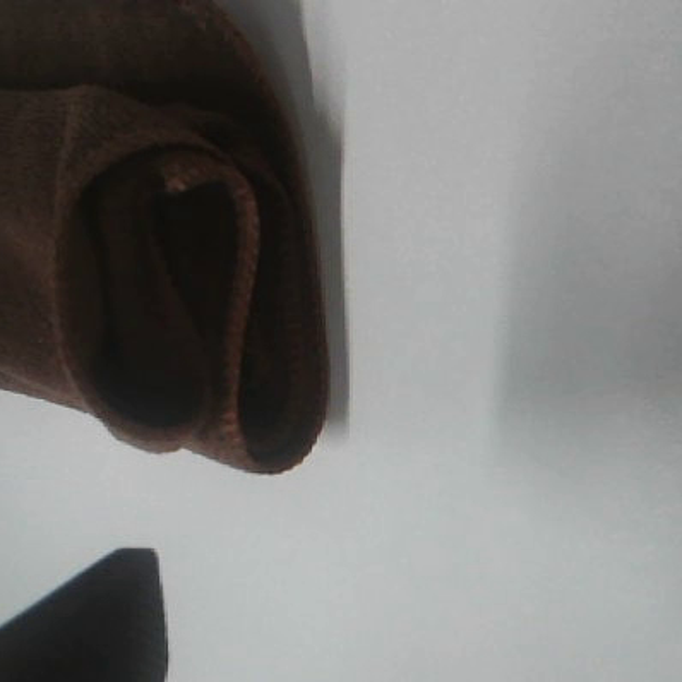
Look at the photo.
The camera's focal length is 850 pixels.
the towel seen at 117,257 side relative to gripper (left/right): Left.
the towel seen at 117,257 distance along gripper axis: 69 mm.
